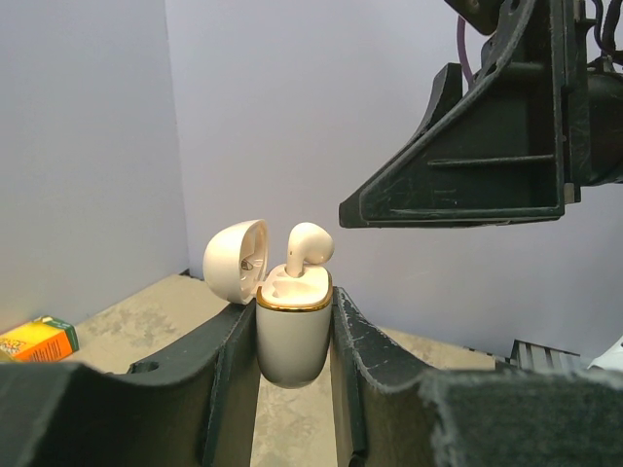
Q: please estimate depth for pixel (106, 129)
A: approx. 67.8 centimeters
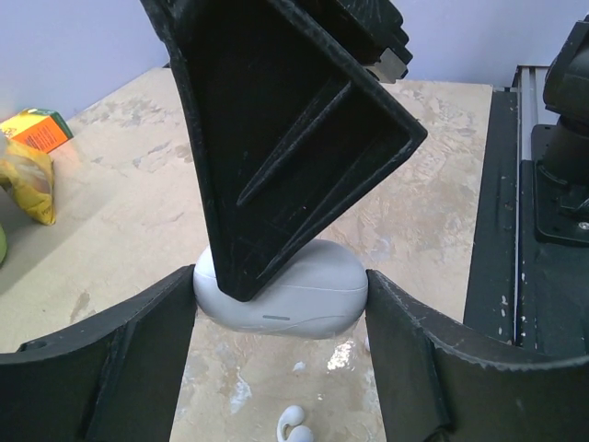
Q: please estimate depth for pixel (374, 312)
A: approx. 13.1 centimeters
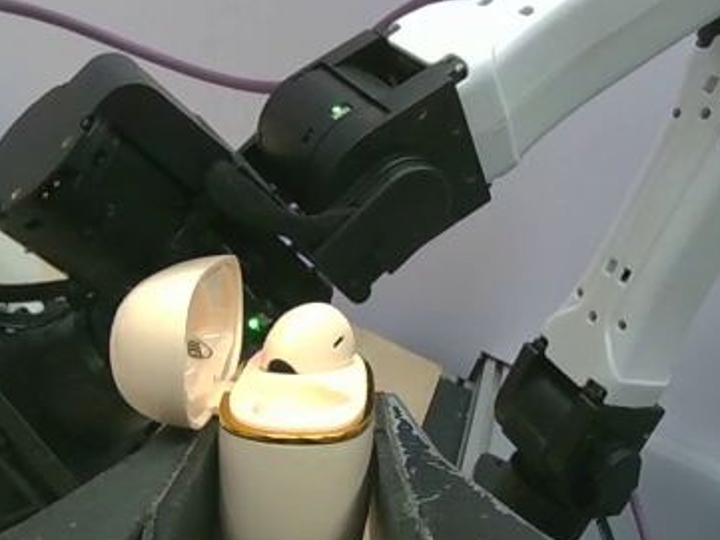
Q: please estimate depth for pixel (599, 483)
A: approx. 43.6 centimeters
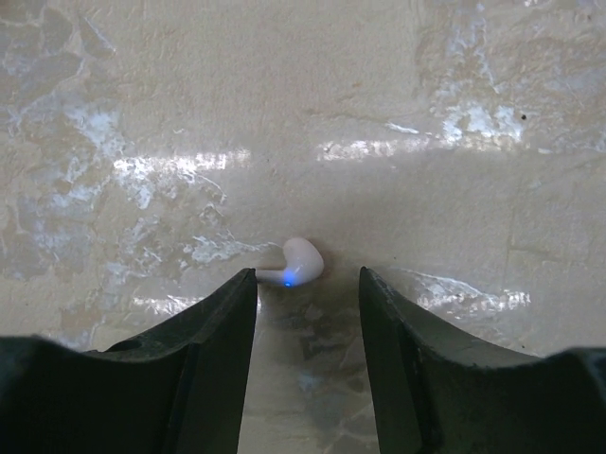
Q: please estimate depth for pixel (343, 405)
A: approx. 15.9 centimeters
